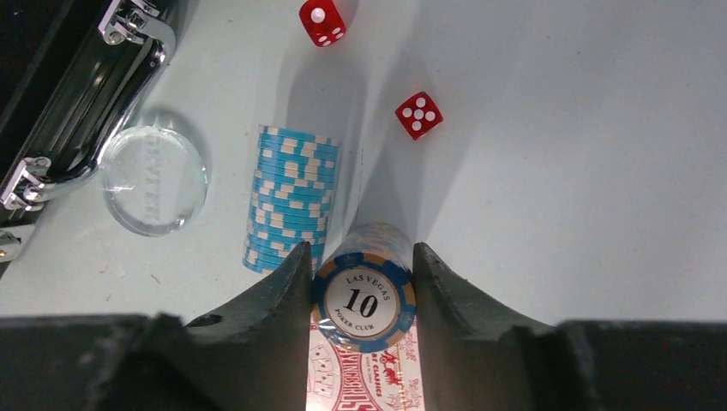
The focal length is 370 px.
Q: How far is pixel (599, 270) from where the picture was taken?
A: 18.6 centimeters
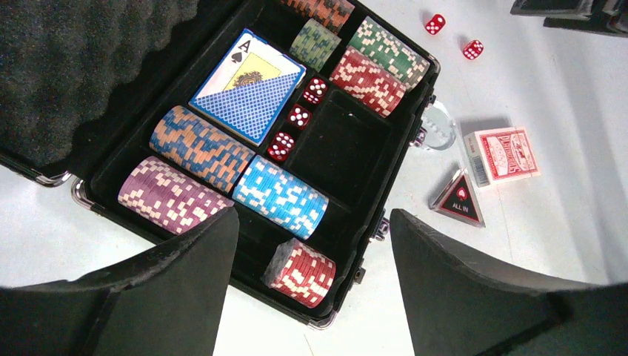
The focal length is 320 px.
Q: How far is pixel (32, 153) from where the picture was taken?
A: 18.3 centimeters
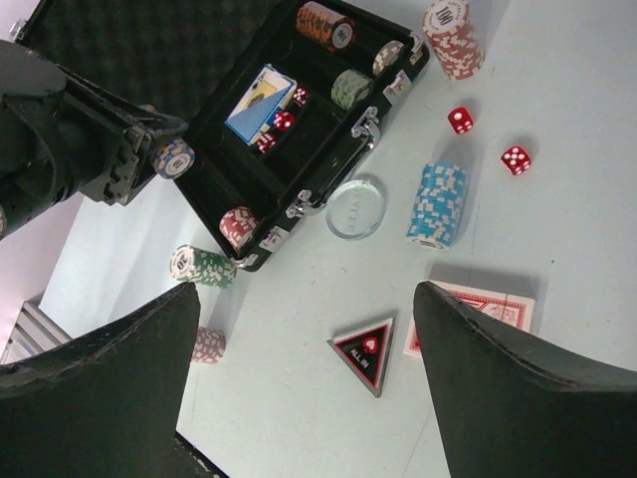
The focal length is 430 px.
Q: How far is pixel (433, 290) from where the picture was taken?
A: 12.9 centimeters
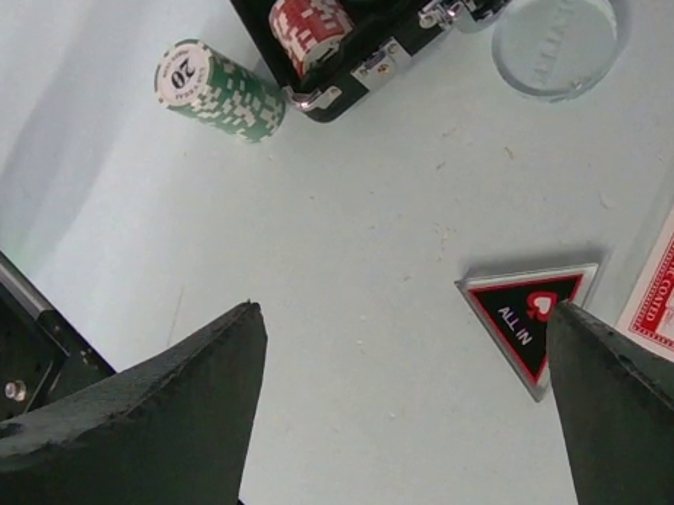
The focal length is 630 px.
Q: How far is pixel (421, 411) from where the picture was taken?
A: 32.0 centimeters
